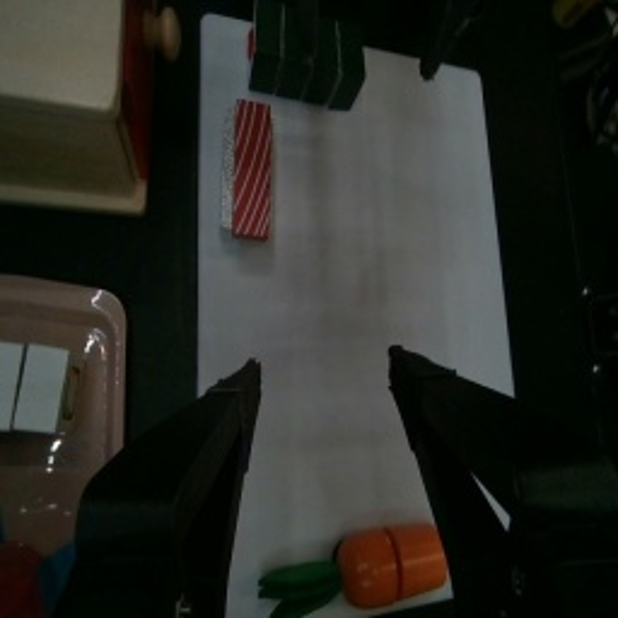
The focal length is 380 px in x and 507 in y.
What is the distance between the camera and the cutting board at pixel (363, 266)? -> 34.3 cm.
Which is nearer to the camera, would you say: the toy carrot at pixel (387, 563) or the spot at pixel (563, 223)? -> The toy carrot at pixel (387, 563).
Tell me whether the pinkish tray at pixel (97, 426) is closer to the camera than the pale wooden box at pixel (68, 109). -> No.
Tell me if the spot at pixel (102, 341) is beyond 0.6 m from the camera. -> No.
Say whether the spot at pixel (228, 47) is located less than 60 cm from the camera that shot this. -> Yes.
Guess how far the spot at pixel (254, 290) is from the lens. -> 31.1 cm.
